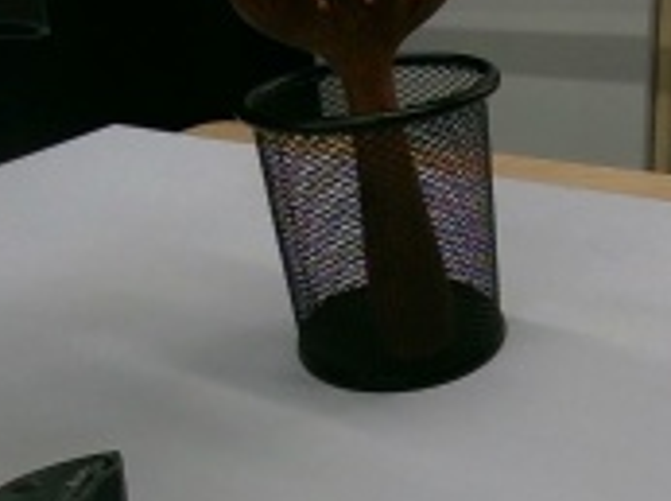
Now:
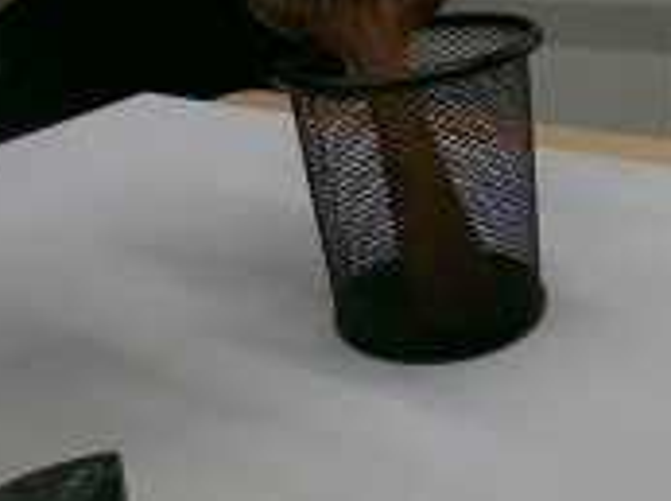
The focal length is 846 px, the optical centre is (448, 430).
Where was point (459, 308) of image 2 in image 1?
[422, 337]
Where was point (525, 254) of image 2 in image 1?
[484, 283]
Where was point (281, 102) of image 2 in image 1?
[244, 134]
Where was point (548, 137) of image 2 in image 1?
[511, 169]
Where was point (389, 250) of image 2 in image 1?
[356, 279]
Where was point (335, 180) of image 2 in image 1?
[298, 213]
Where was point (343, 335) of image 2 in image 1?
[306, 365]
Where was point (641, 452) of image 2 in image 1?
[597, 475]
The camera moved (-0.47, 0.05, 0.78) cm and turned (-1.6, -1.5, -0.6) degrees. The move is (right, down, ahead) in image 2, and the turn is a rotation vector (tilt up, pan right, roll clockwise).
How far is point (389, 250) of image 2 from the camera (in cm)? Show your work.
Same point in image 1: (356, 279)
Lens distortion: small
Without the rotation = (356, 279) rotated by (1.6, 1.5, 0.6) degrees = (380, 254)
Parallax in x = 380 − 389 = -9 px, too small to triangulate
Estimated depth ≈ 28.4 cm
